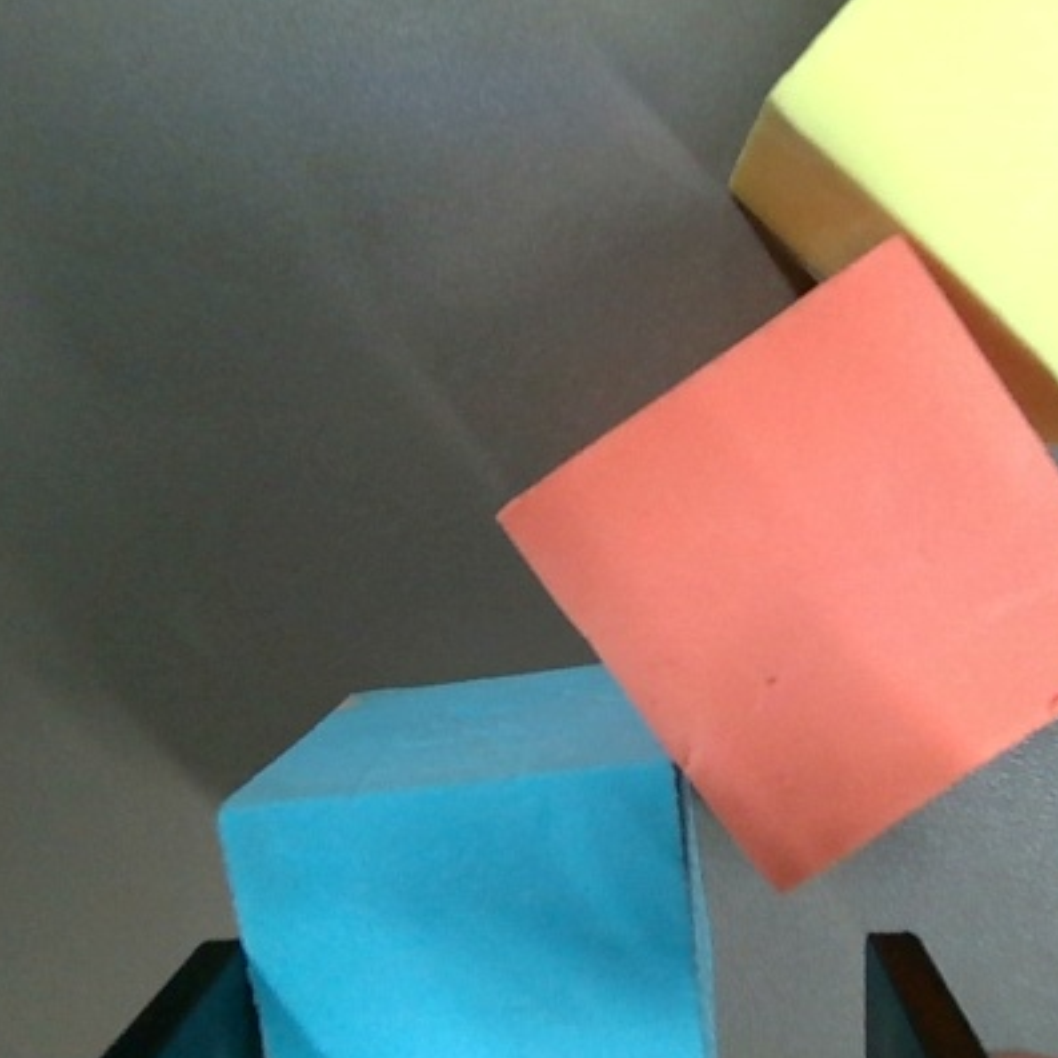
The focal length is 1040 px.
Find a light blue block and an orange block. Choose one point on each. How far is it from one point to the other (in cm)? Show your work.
Light blue block: at (462, 864), depth: about 13.6 cm
Orange block: at (843, 579), depth: about 12.7 cm
Difference across the image: about 6.1 cm
Depth difference = 13.6 - 12.7 = 0.9 cm
Straight-line distance = sqrt(difference across the image^2 + depth difference^2) = sqrt(6.1^2 + 0.9^2) = 6.2 cm
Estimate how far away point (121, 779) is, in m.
0.197
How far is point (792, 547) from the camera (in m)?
0.127
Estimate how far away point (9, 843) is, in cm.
20.0
